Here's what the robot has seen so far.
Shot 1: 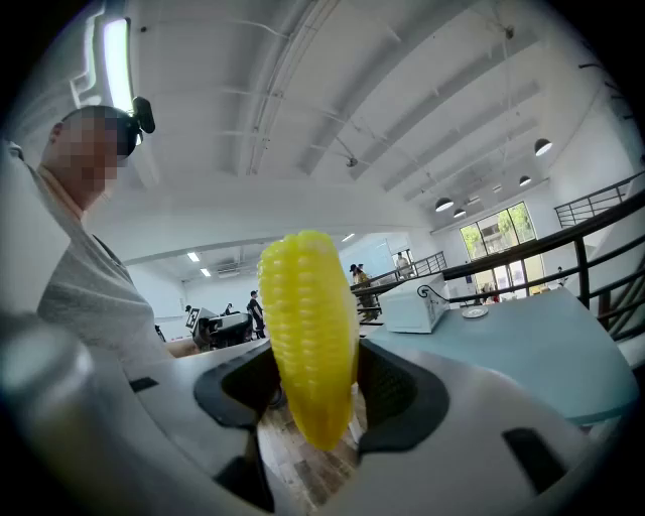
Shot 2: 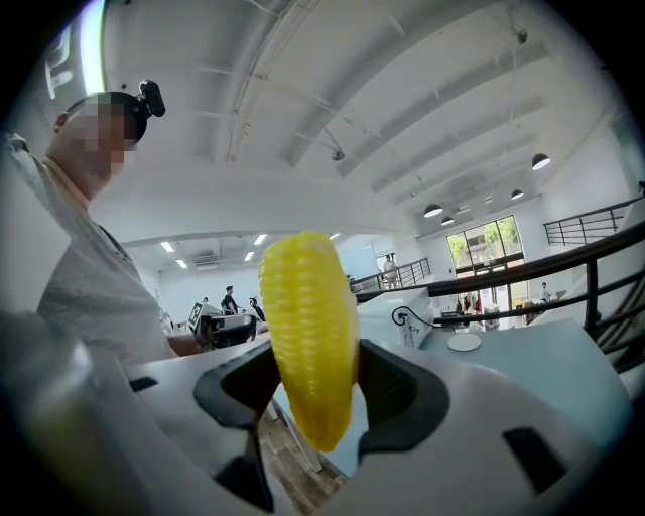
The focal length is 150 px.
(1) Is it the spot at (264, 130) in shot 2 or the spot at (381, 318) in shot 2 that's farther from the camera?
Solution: That would be the spot at (264, 130) in shot 2.
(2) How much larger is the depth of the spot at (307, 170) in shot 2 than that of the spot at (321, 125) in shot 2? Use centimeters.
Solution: 113 cm.
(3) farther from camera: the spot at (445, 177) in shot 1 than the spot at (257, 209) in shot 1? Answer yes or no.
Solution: Yes
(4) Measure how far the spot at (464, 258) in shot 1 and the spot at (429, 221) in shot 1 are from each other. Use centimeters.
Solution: Roughly 242 cm.
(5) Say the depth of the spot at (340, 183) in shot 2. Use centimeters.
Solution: About 357 cm.
